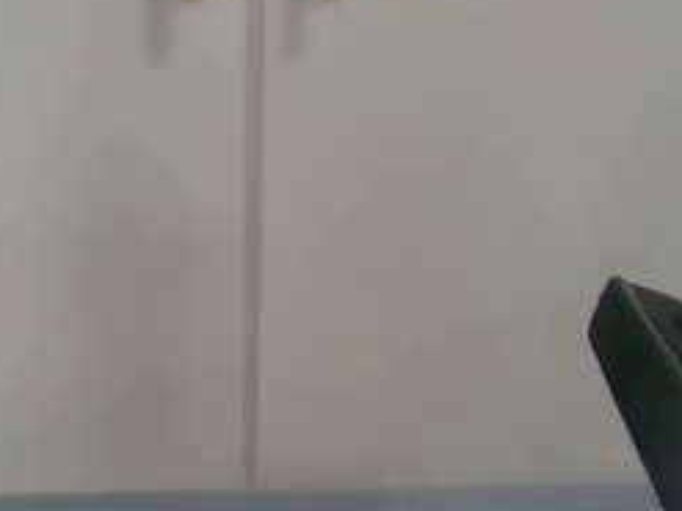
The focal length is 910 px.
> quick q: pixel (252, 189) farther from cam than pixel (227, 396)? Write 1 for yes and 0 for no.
0
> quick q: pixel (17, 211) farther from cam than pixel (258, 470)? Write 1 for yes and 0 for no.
0
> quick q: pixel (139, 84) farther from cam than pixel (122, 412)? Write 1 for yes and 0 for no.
0
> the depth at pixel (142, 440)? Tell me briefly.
Around 68.4 centimetres.
